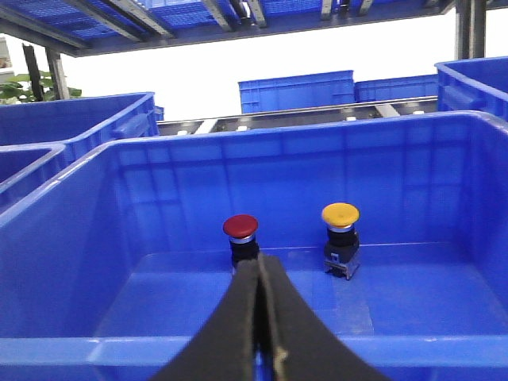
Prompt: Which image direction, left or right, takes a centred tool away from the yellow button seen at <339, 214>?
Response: left

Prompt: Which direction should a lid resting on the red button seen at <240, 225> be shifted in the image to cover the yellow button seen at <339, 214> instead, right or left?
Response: right

